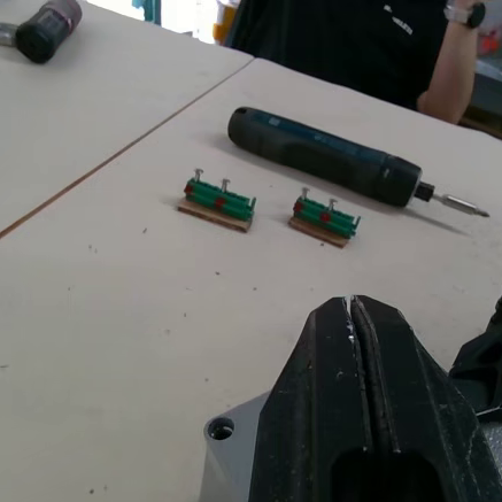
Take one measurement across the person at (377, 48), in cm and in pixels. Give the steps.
Real size ≈ 48.7 cm
Opposite edges: (235, 27), (474, 63)
Size in the image = √((474 − 235)² + (63 − 27)²) = 242 px
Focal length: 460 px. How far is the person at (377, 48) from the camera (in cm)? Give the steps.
Distance from the camera = focal length × real size ÷ size in the image = 460 × 48.7 ÷ 242 = 92.6 cm
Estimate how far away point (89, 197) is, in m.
0.283
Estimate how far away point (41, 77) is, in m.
0.395
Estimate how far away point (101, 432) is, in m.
0.174
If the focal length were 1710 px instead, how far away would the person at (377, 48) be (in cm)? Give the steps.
Distance from the camera = focal length × real size ÷ size in the image = 1710 × 48.7 ÷ 242 = 344.1 cm
